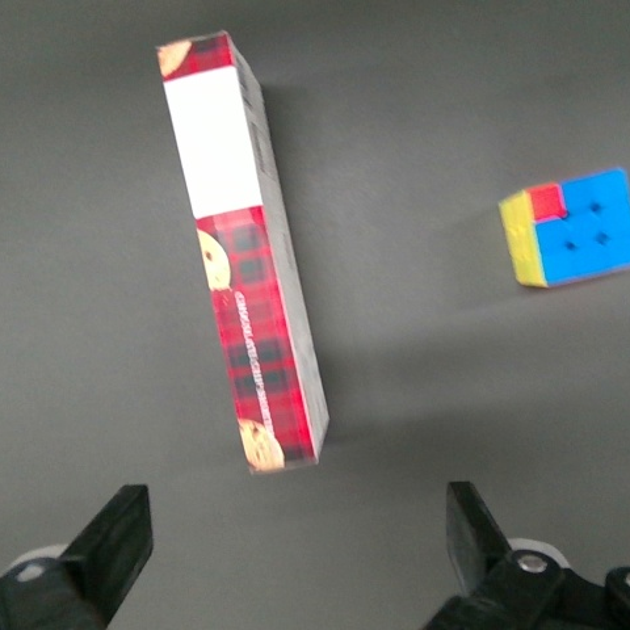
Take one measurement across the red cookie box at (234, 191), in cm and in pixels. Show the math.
Real span ≈ 23.6 cm
Edge pixels: (200, 37), (295, 466)
Span in pixels = sqrt((295 - 200)^2 + (466 - 37)^2) = 439 px
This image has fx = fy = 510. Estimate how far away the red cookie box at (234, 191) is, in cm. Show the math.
Distance = focal length * real span / span in pixels = 510 * 23.6 / 439 = 27.4 cm
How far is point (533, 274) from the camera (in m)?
0.311
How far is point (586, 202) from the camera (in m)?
0.288
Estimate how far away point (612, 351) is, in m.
0.348
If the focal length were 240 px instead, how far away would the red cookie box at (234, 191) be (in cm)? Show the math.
Distance = focal length * real span / span in pixels = 240 * 23.6 / 439 = 12.9 cm
